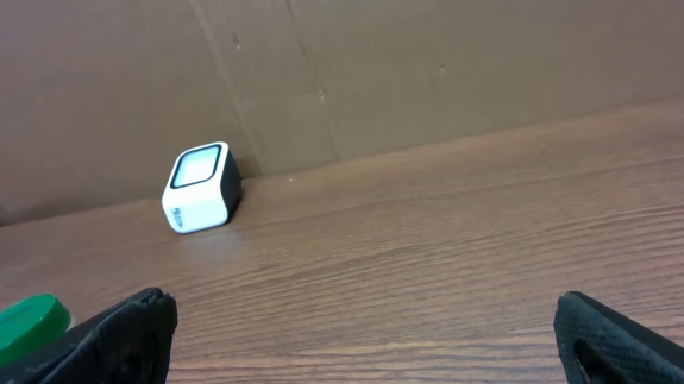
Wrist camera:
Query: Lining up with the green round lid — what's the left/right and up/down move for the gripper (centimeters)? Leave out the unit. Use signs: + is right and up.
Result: -27.6, -17.2
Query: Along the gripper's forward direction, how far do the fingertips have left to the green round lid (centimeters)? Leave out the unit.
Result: 15.6
